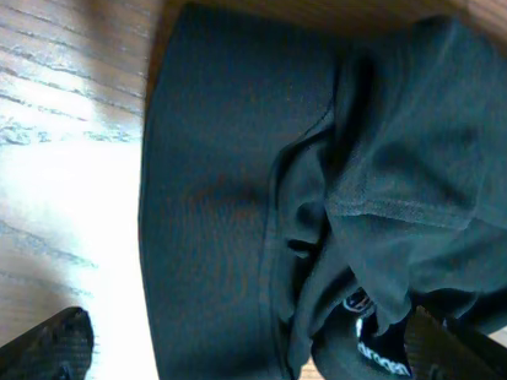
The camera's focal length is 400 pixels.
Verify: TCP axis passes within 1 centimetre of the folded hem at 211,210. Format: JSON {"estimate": false}
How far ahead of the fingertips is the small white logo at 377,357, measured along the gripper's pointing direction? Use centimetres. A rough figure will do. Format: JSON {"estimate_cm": 8}
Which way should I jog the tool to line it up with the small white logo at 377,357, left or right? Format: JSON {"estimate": "right"}
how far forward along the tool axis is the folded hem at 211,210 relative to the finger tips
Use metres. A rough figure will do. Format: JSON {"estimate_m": 0.08}
